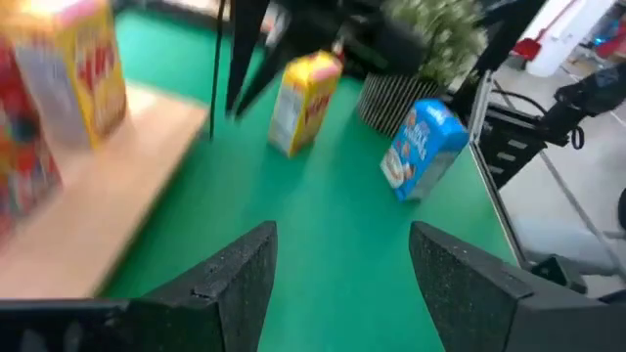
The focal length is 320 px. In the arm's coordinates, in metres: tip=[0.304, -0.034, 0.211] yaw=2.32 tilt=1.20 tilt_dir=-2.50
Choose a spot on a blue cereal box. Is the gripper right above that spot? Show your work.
Blue cereal box: pixel (431, 138)
Where the gripper would land: below the picture
Offset right in the picture ≈ 0.162 m
Offset up in the picture ≈ 0.254 m
Picture right, in the arm's axes = (cos(yaw), sin(yaw)) = (cos(2.32), sin(2.32)) = (-0.681, 0.732)
Picture up, in the arm's axes = (-sin(yaw), cos(yaw)) = (-0.732, -0.681)
Move = offset right × picture right + offset up × picture up = 0.162 × (-0.681, 0.732) + 0.254 × (-0.732, -0.681) = (-0.296, -0.054) m
New position = tip + move = (0.304, -0.034) + (-0.296, -0.054) = (0.008, -0.088) m
Distance to move = √((-0.296)² + (-0.054)²) = 0.301 m
Lined up (within 0.02 m)? 0.301 ≥ 0.02, so no
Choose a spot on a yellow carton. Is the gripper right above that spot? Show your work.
Yellow carton: pixel (311, 74)
Where the gripper would land: below the picture
Offset right in the picture ≈ 0.004 m
Offset up in the picture ≈ 0.293 m
Picture right, in the arm's axes = (cos(yaw), sin(yaw)) = (cos(2.32), sin(2.32)) = (-0.681, 0.732)
Picture up, in the arm's axes = (-sin(yaw), cos(yaw)) = (-0.732, -0.681)
Move = offset right × picture right + offset up × picture up = 0.004 × (-0.681, 0.732) + 0.293 × (-0.732, -0.681) = (-0.217, -0.197) m
New position = tip + move = (0.304, -0.034) + (-0.217, -0.197) = (0.087, -0.231) m
Distance to move = √((-0.217)² + (-0.197)²) = 0.293 m
Lined up (within 0.02 m)? 0.293 ≥ 0.02, so no
